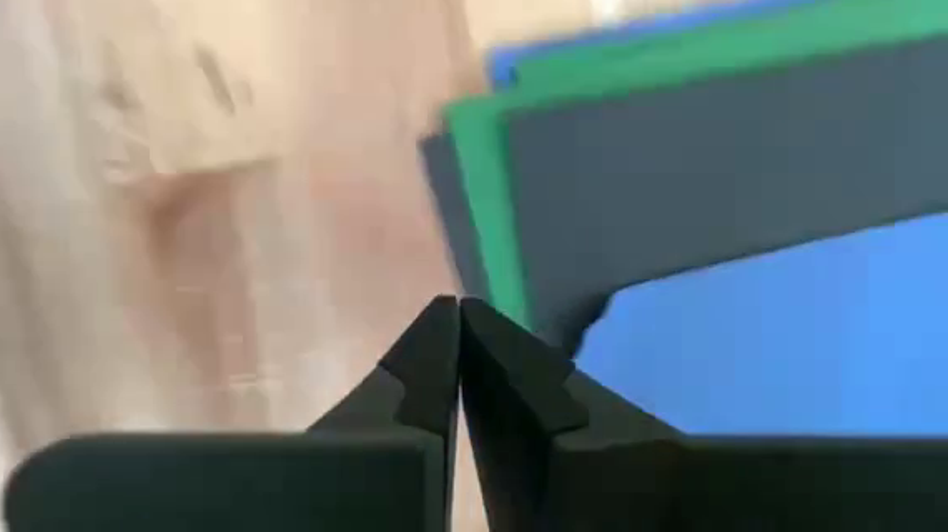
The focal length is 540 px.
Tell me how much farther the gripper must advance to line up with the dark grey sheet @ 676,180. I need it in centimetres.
6.7 centimetres

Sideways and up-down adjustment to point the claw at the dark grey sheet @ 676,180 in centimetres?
7.1 centimetres to the right and 1.2 centimetres up

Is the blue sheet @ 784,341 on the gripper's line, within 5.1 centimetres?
nope

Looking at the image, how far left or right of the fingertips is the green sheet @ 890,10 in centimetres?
15.1 centimetres to the right

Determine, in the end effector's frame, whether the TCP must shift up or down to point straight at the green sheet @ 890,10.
up

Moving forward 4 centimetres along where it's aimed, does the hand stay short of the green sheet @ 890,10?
yep

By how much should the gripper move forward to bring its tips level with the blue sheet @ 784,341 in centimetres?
6.6 centimetres

